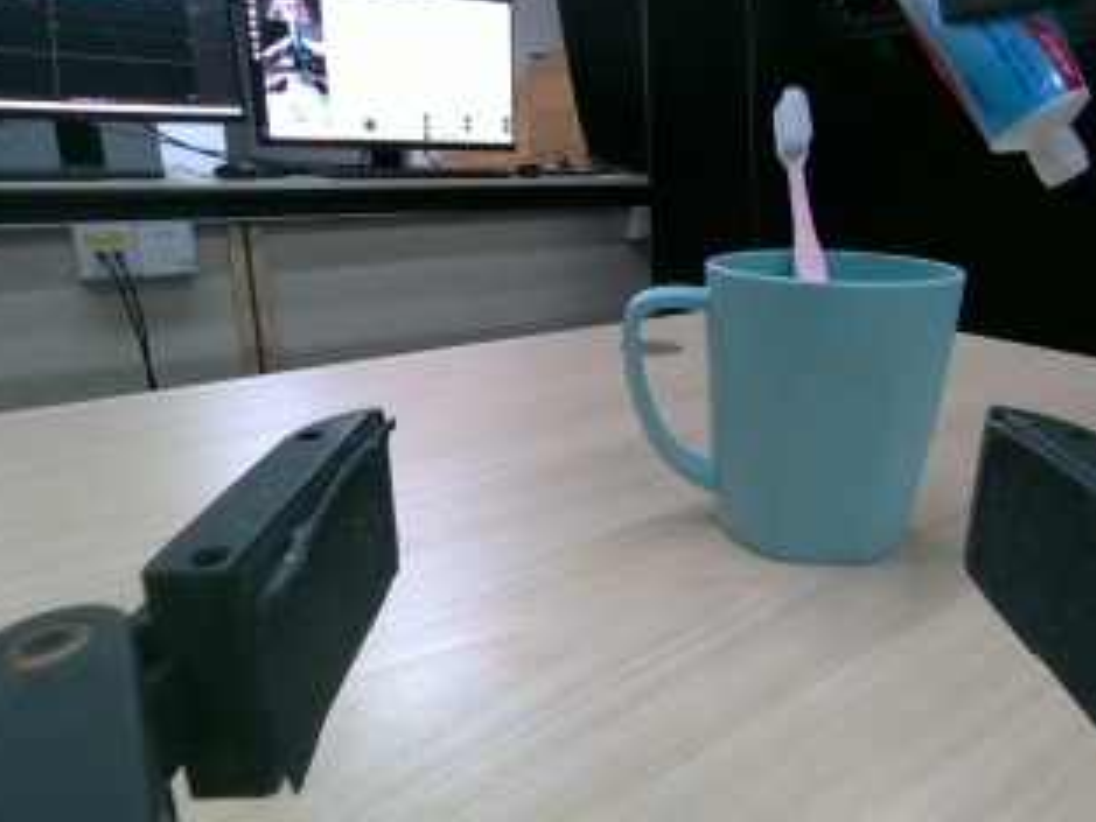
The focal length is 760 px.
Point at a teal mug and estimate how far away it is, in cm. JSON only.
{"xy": [831, 351], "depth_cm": 23.5}
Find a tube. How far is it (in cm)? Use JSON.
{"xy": [1006, 61], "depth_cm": 28.5}
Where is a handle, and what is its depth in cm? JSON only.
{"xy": [663, 299], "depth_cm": 27.0}
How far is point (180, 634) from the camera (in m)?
0.063
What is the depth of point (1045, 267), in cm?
113.9
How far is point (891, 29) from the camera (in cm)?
130.7
